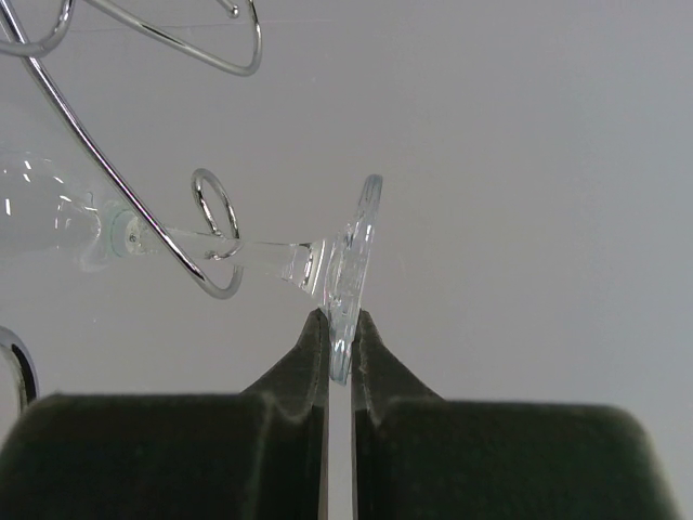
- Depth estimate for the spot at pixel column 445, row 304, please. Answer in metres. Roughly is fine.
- 0.34 metres.
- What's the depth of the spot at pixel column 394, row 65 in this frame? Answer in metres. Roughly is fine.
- 0.33 metres.
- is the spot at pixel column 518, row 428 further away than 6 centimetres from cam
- No.
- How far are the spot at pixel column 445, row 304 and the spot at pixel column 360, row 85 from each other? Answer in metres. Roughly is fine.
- 0.19 metres.
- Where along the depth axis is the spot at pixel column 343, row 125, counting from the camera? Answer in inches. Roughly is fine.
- 13 inches.
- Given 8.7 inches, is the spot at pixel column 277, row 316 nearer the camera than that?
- No.
